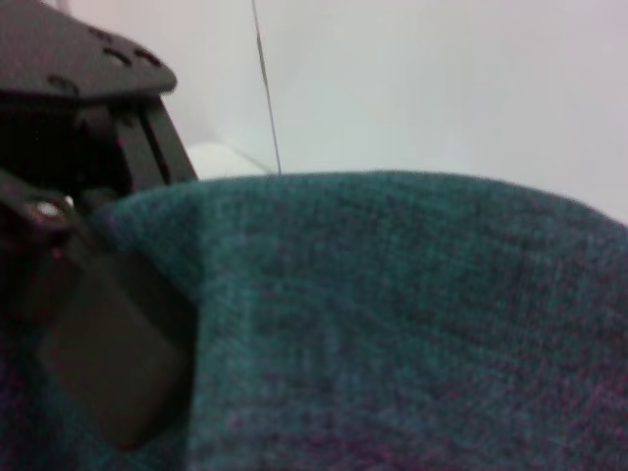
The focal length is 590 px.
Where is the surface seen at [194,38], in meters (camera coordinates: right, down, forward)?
(-0.138, -0.218, 0.656)

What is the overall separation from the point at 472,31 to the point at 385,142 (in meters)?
0.127

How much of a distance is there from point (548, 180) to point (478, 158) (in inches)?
2.03

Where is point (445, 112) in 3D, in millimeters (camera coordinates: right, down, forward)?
(78, -78, 370)

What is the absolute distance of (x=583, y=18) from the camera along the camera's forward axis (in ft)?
0.872

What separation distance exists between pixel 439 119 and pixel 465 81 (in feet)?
0.123

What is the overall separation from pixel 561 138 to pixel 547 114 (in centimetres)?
1.5

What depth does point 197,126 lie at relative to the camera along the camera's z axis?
762mm

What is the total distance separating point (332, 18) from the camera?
1.406 ft

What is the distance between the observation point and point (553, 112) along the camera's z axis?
0.300 meters

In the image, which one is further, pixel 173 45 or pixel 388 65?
pixel 173 45

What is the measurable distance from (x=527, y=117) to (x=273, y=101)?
0.301m

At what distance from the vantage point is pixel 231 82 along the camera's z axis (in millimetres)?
626

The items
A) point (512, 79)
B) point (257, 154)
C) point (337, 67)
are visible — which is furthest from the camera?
point (257, 154)

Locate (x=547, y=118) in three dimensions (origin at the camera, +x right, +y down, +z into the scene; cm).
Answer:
(11.5, -6.1, 30.5)

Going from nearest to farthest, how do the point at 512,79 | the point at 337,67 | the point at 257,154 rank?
the point at 512,79, the point at 337,67, the point at 257,154

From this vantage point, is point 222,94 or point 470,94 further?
point 222,94

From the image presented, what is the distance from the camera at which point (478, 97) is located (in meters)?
0.341

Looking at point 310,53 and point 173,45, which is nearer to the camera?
point 310,53

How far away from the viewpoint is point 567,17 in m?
0.271

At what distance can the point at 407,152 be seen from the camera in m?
0.420

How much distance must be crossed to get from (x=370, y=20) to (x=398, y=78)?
0.138ft

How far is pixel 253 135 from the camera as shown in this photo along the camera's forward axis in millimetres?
639
